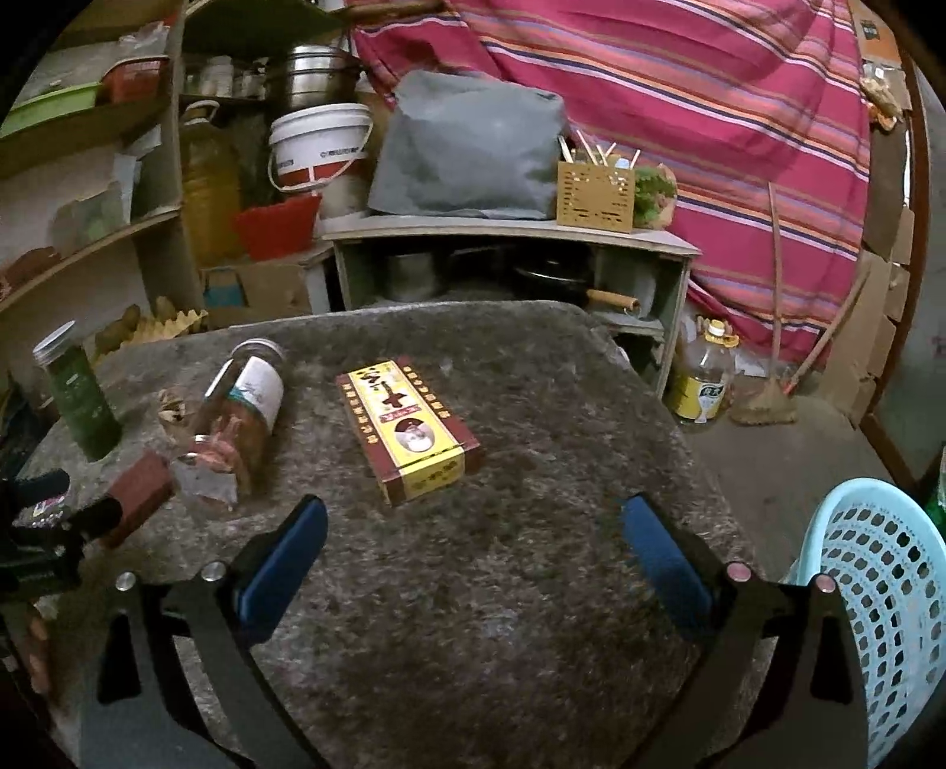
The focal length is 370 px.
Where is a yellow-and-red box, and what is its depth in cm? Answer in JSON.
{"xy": [415, 444], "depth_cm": 20.2}
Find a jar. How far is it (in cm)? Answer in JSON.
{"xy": [235, 420], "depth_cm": 19.1}
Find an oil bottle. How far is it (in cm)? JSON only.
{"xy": [704, 370], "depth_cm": 87.9}
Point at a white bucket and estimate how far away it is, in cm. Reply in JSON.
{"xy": [317, 145], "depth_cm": 71.2}
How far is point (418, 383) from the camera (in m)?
0.255
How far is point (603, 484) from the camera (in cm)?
19.4
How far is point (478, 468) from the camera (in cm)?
21.0
